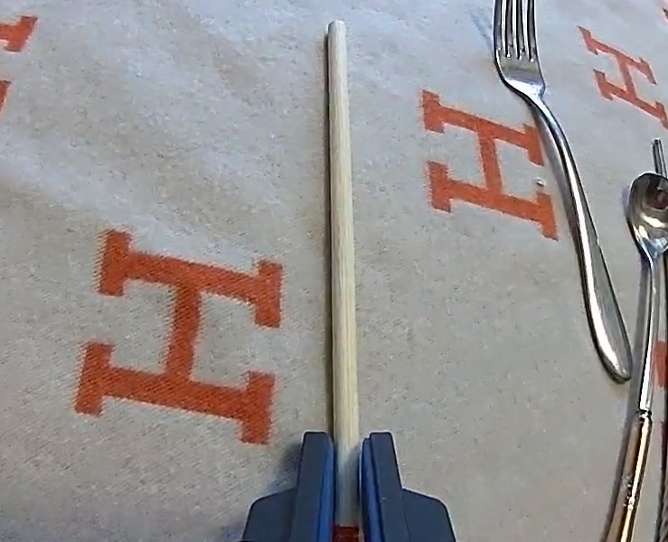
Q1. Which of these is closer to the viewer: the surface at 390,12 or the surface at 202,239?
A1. surface at 202,239

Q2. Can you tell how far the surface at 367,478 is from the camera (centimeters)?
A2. 10.3

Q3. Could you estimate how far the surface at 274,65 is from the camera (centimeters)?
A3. 16.4

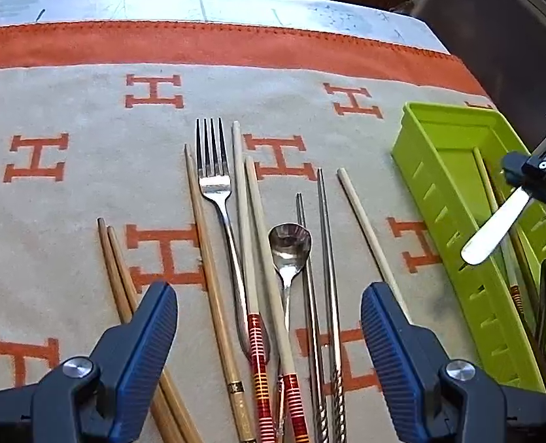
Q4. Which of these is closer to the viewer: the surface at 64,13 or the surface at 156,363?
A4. surface at 156,363

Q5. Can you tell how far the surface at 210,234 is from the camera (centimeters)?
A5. 24.2

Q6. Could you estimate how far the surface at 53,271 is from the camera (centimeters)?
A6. 20.4

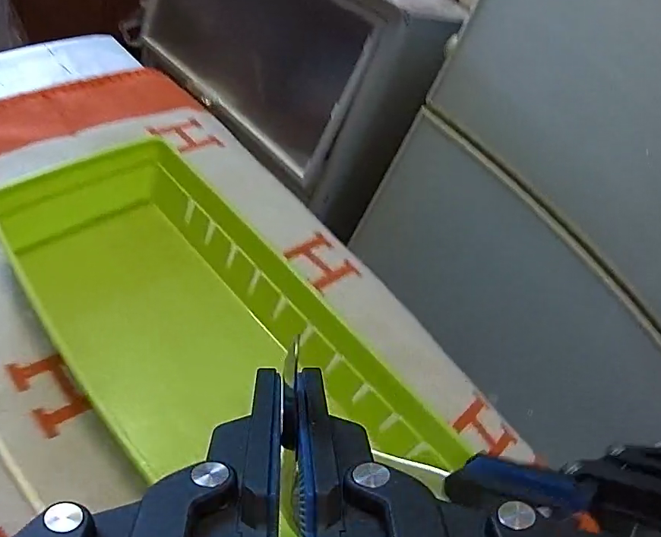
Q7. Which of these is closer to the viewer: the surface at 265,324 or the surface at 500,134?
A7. surface at 265,324

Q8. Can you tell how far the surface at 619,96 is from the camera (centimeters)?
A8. 41.0

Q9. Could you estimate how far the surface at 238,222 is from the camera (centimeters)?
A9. 24.9

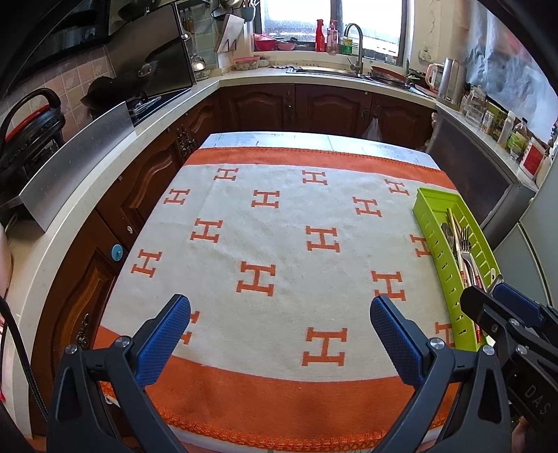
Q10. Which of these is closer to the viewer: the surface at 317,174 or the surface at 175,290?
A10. surface at 175,290

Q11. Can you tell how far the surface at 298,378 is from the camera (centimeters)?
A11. 18.8

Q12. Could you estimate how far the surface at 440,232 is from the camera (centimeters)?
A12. 24.9

